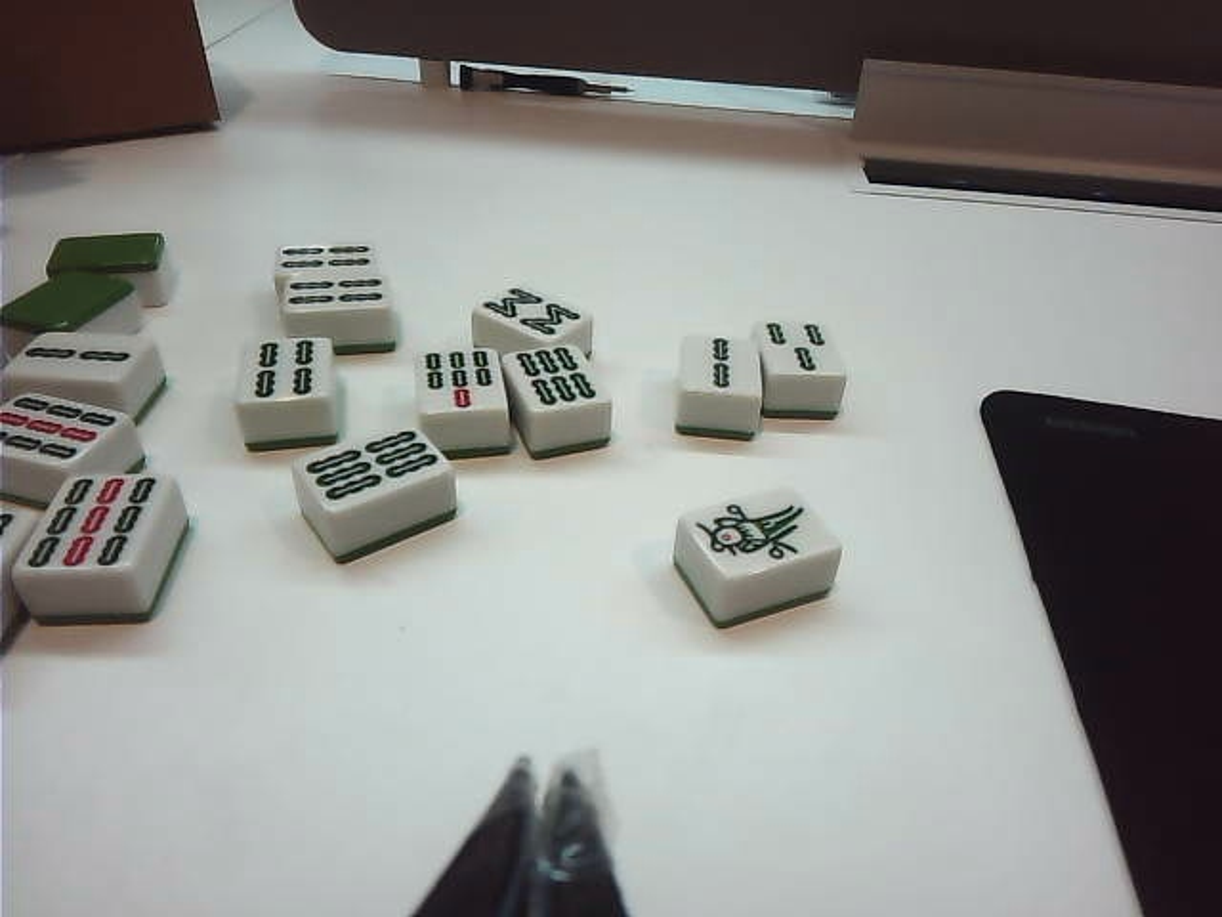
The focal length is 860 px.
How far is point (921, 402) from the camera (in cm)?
37.8
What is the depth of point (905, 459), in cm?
34.4
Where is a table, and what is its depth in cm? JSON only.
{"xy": [629, 744], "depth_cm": 23.5}
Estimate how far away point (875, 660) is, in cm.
26.3
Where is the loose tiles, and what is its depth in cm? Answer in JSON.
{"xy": [375, 493], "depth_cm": 27.5}
